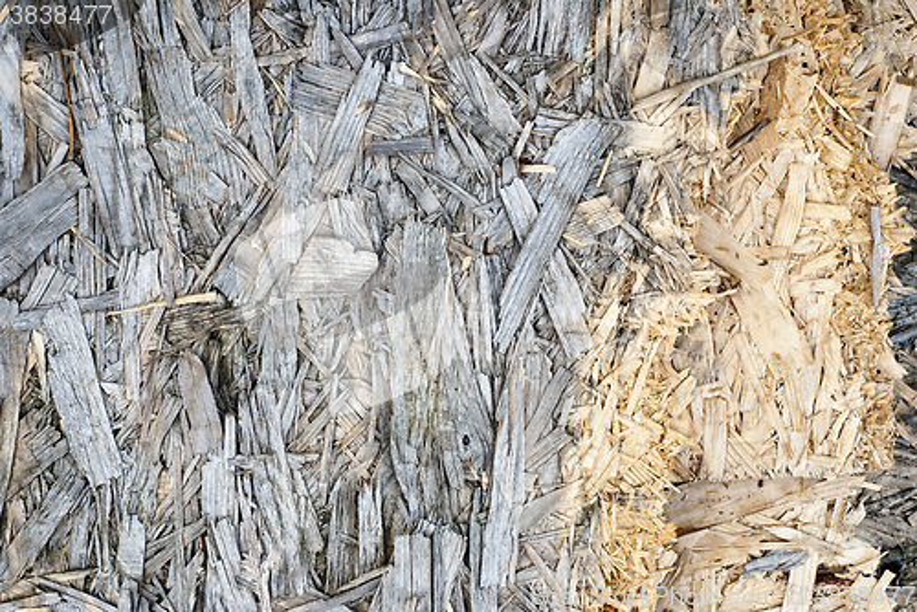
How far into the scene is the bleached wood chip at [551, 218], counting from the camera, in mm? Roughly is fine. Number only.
331
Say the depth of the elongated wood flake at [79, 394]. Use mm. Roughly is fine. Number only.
325
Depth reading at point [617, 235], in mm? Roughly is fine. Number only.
337
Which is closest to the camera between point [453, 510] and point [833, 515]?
point [453, 510]
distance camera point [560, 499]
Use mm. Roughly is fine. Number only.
334
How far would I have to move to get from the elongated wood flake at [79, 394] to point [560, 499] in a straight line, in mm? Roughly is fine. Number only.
126
